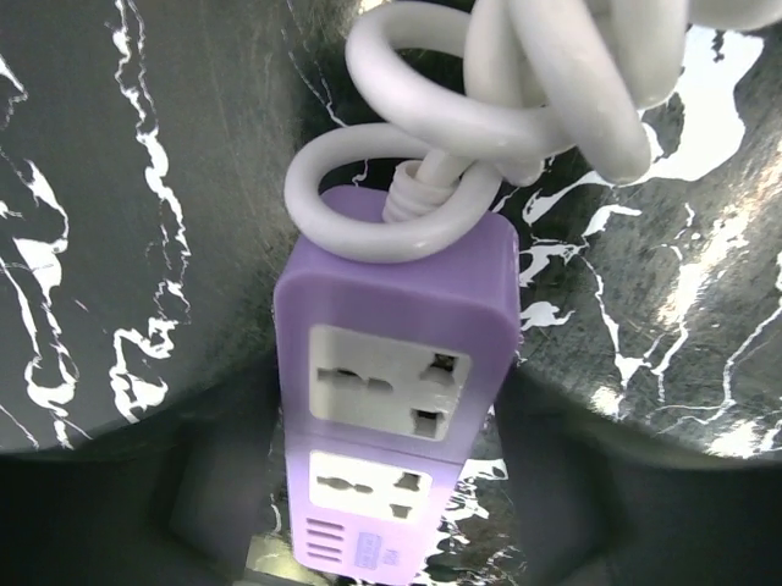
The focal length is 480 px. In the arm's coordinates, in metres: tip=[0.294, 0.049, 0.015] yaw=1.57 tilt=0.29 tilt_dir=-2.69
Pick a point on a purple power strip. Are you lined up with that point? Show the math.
Purple power strip: at (391, 368)
Going straight down, the gripper lands at: (386, 359)
Offset right in the image ≈ 0.006 m
Offset up in the image ≈ 0.032 m
Image right, in the arm's axes = (cos(yaw), sin(yaw)) = (cos(1.57), sin(1.57)) = (0.001, 1.000)
Image up, in the arm's axes = (-sin(yaw), cos(yaw)) = (-1.000, 0.001)
Move = offset right × image right + offset up × image up = 0.006 × (0.001, 1.000) + 0.032 × (-1.000, 0.001) = (-0.032, 0.006) m
Goal = tip + move = (0.294, 0.049) + (-0.032, 0.006) = (0.262, 0.055) m
Length of the move = √((-0.032)² + 0.006²) = 0.033 m
Lined up (within 0.02 m)? 0.033 ≥ 0.02, so no
